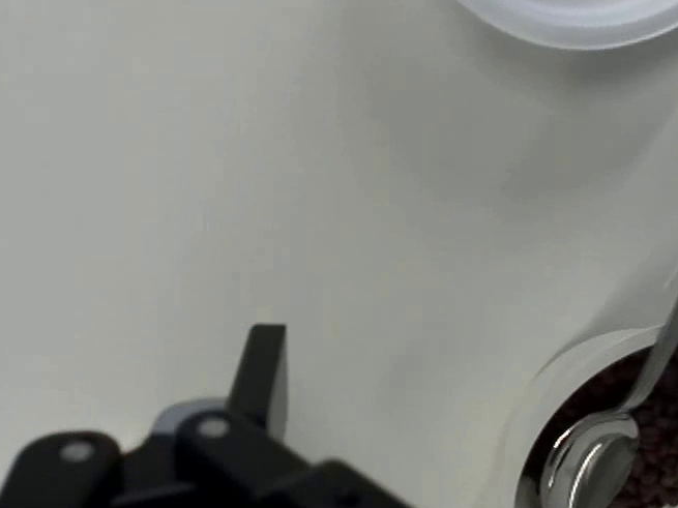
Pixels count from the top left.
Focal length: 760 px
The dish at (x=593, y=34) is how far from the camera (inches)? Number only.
9.9

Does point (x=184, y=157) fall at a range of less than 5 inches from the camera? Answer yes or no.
no

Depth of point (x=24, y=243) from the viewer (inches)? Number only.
11.1

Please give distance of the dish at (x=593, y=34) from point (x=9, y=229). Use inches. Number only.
8.5

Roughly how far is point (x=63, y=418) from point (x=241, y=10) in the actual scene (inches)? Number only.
6.9

